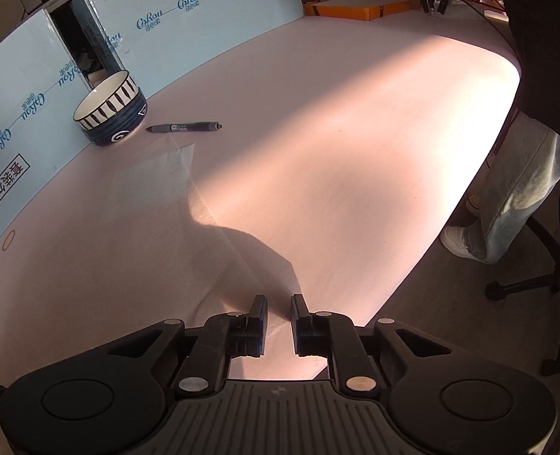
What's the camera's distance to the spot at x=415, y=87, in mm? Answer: 288
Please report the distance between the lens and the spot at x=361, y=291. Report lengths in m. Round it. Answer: 0.17
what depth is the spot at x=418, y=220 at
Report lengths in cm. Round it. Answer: 19
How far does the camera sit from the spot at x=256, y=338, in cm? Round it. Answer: 10
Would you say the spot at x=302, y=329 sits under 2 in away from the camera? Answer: Nope
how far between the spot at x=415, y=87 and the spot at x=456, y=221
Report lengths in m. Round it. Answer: 0.84
